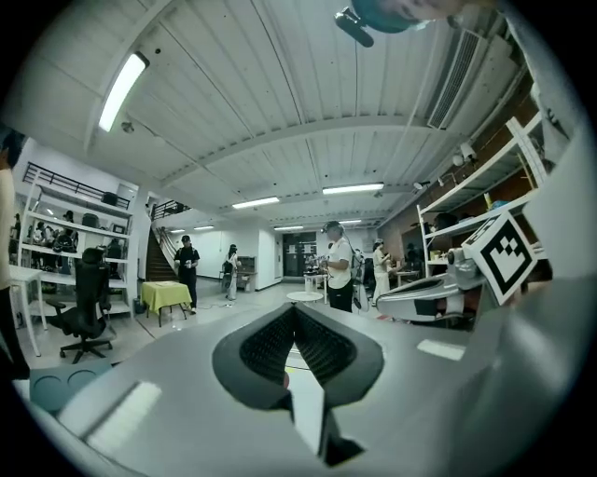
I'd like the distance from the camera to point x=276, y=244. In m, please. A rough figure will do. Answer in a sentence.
It's roughly 6.2m from the lens.
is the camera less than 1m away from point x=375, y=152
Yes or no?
no
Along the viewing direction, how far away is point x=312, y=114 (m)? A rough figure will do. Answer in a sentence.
It's 1.5m away.
